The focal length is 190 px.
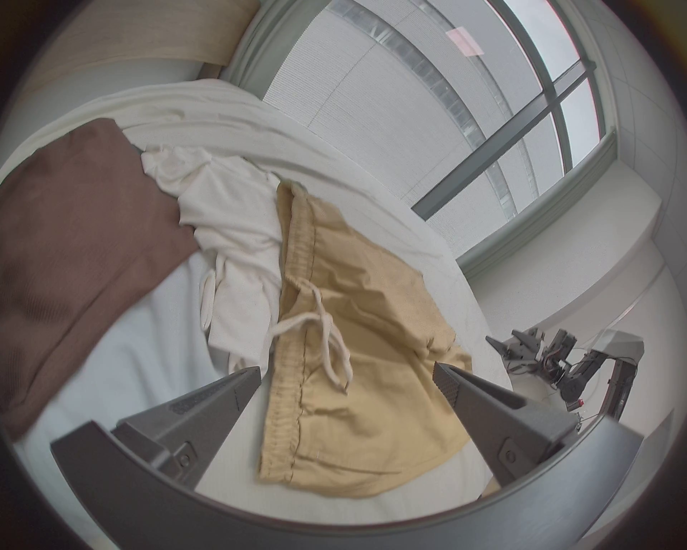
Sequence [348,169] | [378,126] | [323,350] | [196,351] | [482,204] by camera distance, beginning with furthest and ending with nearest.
[482,204]
[378,126]
[348,169]
[323,350]
[196,351]

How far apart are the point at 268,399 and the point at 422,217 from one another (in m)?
1.49

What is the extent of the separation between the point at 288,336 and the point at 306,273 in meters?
0.07

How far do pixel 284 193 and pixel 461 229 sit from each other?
1.76 metres

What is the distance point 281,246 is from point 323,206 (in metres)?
0.08

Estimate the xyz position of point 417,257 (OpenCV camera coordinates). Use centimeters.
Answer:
(25.9, -6.2, 62.1)

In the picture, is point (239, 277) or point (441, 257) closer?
point (239, 277)

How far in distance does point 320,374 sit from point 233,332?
10.0 centimetres

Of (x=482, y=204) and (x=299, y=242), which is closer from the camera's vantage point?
(x=299, y=242)

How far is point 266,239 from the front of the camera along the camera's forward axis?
0.590ft

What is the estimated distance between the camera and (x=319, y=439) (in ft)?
0.45

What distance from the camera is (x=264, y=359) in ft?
0.47

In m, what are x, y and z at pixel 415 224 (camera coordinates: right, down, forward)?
(0.399, -0.283, 0.964)

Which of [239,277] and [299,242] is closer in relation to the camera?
[239,277]

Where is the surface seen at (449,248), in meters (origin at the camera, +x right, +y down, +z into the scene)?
(0.911, -0.231, 1.450)

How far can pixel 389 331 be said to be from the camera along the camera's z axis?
22.4cm

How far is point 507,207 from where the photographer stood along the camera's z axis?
4.336 feet

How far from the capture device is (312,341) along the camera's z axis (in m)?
0.18

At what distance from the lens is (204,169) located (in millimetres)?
173

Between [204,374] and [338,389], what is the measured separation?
0.14 meters

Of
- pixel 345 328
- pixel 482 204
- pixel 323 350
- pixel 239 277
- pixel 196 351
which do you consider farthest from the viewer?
pixel 482 204

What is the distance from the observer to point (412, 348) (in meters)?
0.25

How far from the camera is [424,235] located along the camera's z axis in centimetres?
97.2
